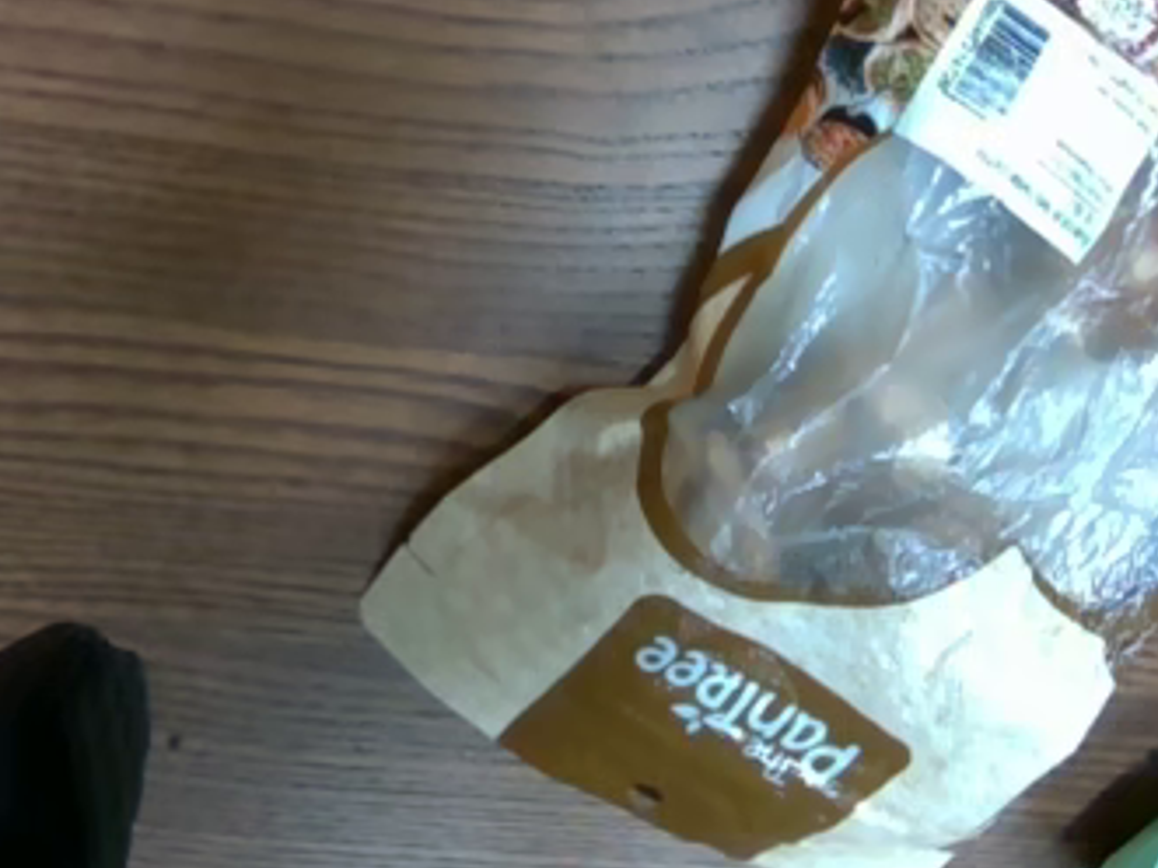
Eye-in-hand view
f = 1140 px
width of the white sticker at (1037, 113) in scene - 1.7 inches
